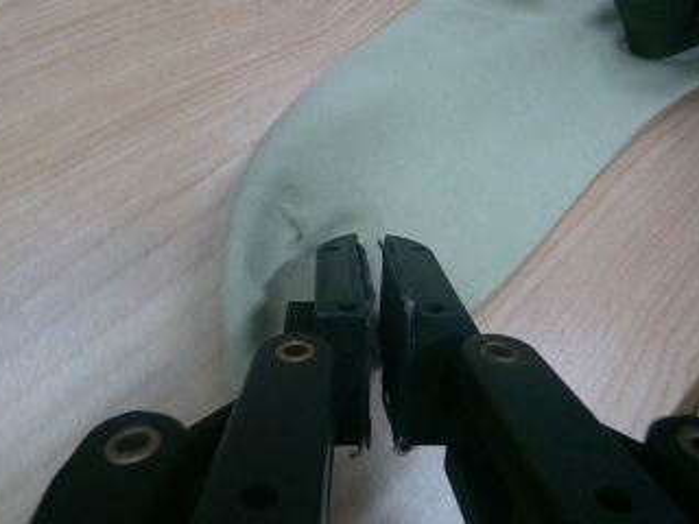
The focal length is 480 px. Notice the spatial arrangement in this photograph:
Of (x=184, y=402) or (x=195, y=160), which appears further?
(x=195, y=160)

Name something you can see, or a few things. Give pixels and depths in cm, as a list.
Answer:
- wooden table [27,164]: 11.1 cm

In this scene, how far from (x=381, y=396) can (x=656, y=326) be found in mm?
82

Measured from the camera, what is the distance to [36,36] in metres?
0.124

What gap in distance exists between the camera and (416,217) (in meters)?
0.109

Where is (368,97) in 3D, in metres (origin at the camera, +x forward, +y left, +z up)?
(0.120, -0.005, 0.041)

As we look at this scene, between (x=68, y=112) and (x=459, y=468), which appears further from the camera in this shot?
(x=68, y=112)

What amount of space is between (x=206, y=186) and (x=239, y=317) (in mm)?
39

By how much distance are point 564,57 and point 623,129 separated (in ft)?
0.093

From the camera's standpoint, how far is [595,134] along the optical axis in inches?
5.44

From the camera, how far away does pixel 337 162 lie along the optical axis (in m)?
0.109

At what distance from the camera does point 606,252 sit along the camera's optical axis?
0.133 metres

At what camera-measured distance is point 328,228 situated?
0.337 ft

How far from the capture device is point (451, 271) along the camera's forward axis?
10.5cm

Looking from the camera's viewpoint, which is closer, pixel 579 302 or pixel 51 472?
pixel 51 472

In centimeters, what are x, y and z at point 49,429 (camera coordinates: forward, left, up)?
(9.3, 6.1, -3.4)

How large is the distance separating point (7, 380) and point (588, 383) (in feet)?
0.432

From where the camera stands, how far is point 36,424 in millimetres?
92
